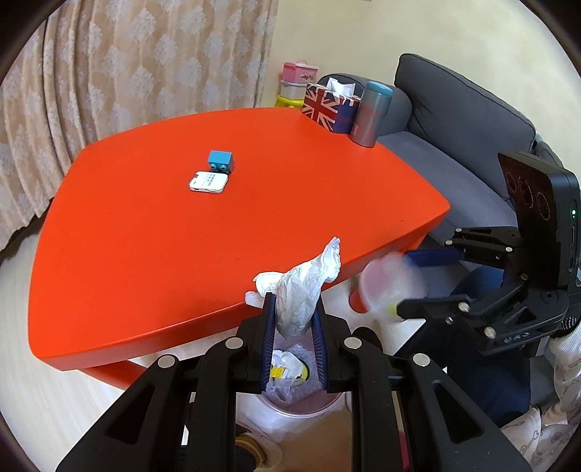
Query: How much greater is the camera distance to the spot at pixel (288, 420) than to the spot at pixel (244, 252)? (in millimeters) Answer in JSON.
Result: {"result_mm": 242}
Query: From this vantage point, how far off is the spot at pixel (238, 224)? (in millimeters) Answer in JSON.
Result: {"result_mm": 246}
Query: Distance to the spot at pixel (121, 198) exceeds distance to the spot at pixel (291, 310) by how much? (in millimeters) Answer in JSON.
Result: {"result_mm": 139}
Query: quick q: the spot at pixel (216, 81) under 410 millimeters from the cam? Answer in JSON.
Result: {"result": false}
